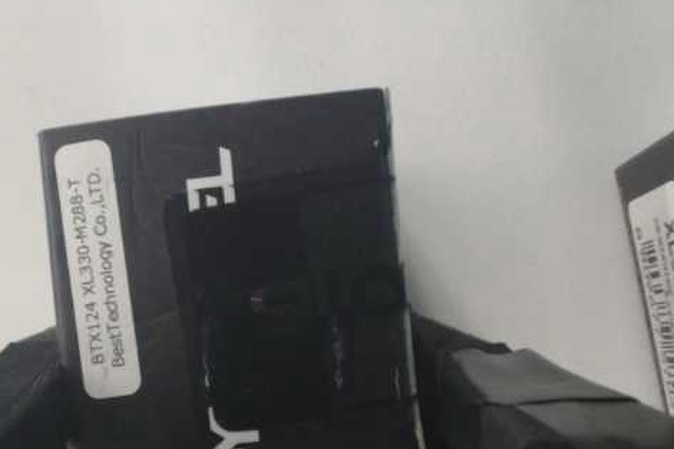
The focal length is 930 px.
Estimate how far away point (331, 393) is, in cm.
11.4
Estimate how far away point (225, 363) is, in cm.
11.5
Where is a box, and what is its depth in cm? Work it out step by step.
Location: (234, 336)
Endpoints: (60, 345), (405, 304)
Size in pixels = √((405 - 60)² + (345 - 304)²) = 347 px
Real size ≈ 4.4 cm
Depth = focal length · real size / size in pixels = 930 · 4.4 / 347 = 11.8 cm
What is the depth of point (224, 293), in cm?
11.5
